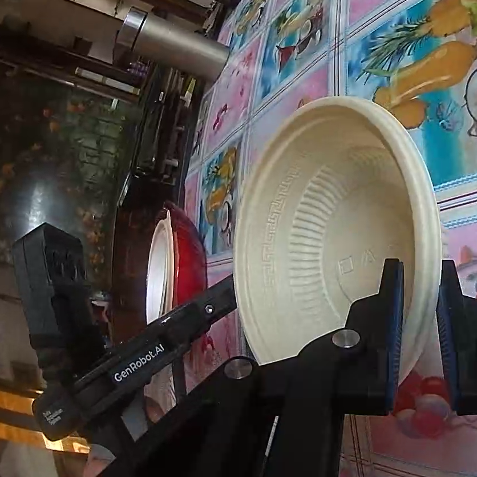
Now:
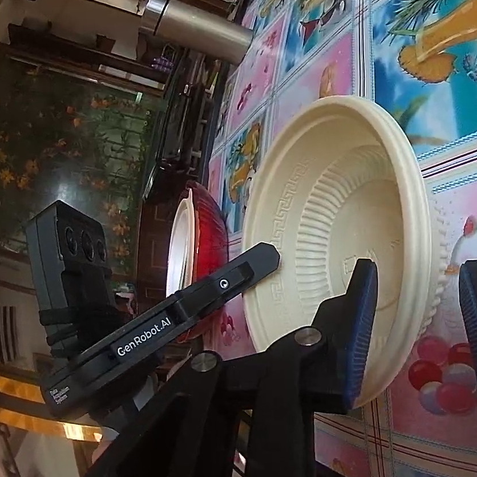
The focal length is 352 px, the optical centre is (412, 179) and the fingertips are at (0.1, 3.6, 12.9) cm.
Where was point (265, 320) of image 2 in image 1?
[263, 333]
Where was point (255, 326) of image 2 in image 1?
[254, 340]
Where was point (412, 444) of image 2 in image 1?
[391, 463]
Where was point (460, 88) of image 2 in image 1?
[432, 136]
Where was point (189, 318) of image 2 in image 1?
[181, 344]
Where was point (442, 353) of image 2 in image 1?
[415, 384]
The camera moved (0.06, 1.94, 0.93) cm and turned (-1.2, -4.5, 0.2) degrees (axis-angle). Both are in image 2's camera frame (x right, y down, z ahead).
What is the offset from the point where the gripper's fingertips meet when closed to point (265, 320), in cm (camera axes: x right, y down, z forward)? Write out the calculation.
Match in image 1: (263, 333)
Lens distortion: too large to triangulate
Estimated depth ≈ 17.2 cm
Right of the camera ≈ -8.2 cm
Down from the camera ≈ 7.8 cm
From the fingertips = (right, down, depth) − fingertips = (-8.2, 7.8, 17.2) − (0.1, 3.6, 12.9) = (-8.3, 4.2, 4.3) cm
Would the fingertips close on that exact spot? no
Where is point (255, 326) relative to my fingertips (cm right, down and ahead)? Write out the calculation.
Match in image 1: (254, 340)
Lens distortion: too large to triangulate
Estimated depth ≈ 17.0 cm
Right of the camera ≈ -8.8 cm
Down from the camera ≈ 8.2 cm
From the fingertips = (right, down, depth) − fingertips = (-8.8, 8.2, 17.0) − (0.1, 3.6, 12.9) = (-8.9, 4.6, 4.1) cm
Would the fingertips close on that exact spot? no
